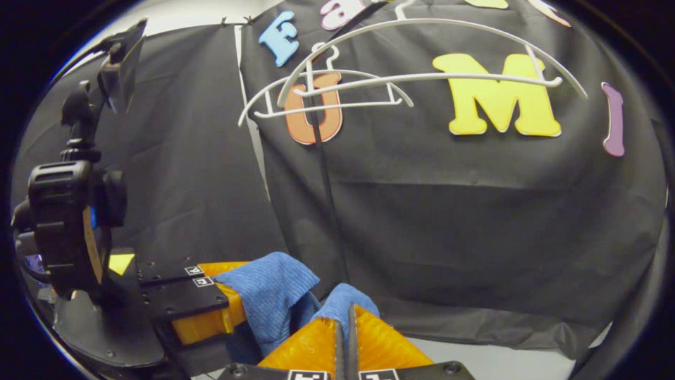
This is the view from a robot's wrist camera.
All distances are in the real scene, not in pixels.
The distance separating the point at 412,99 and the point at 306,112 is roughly 356 mm.
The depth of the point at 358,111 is 667 mm.
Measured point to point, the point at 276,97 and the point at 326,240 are 669 mm apart.
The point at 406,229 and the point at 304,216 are 408 mm apart.
